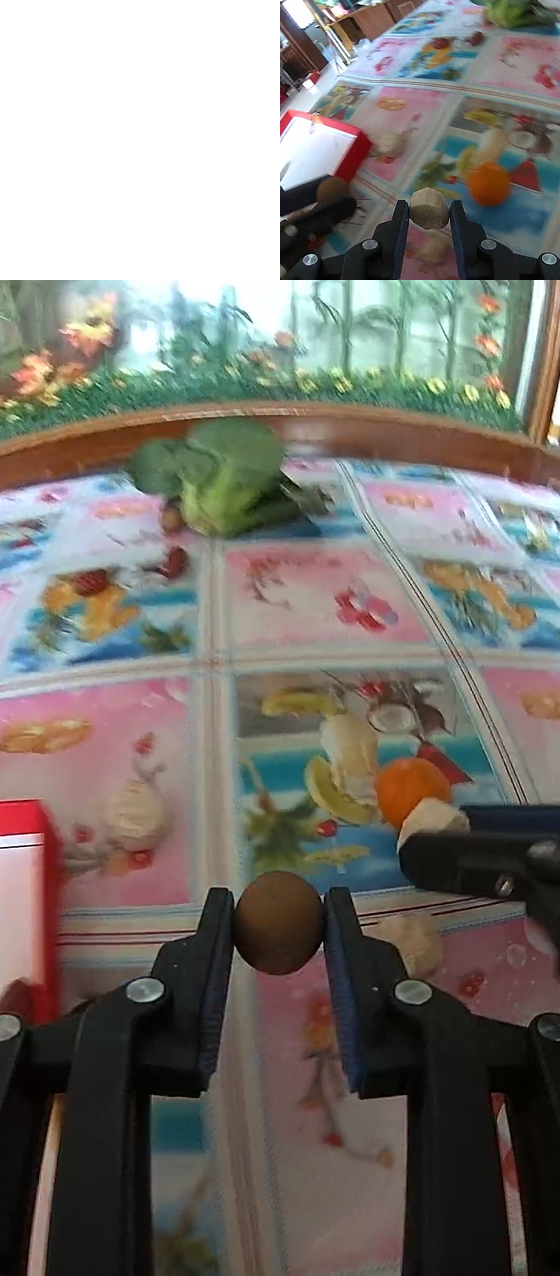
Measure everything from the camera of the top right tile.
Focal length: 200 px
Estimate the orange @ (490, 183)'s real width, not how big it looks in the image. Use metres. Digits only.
0.031
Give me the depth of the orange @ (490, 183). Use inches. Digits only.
5.3
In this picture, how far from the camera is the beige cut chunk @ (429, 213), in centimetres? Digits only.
10.8
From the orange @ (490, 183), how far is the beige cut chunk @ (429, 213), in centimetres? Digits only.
5.2
